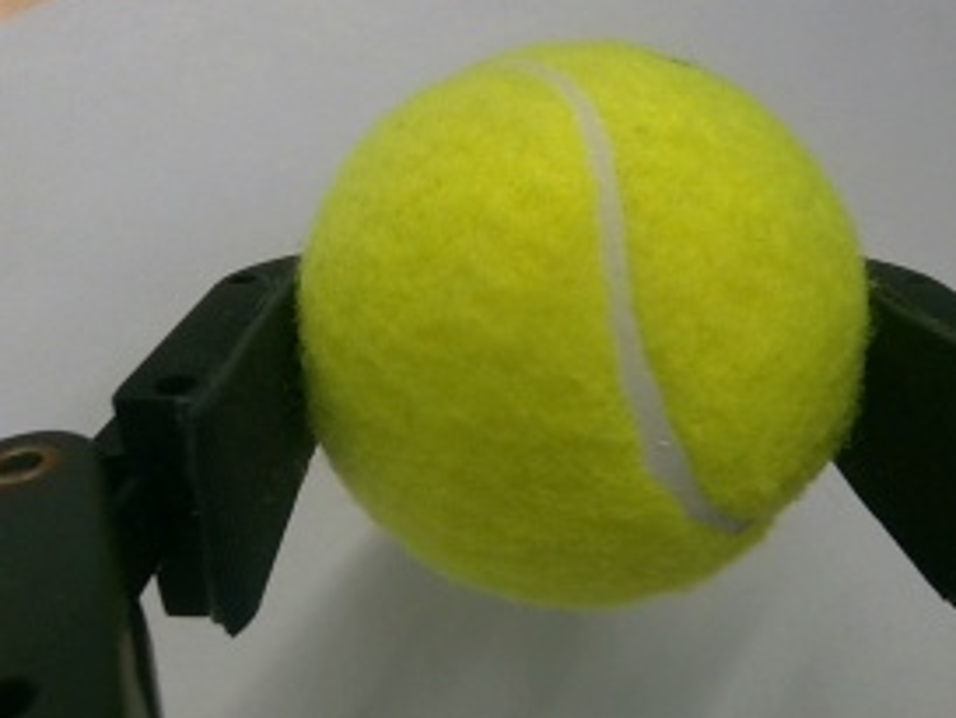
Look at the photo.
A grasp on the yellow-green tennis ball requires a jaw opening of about 5 cm.
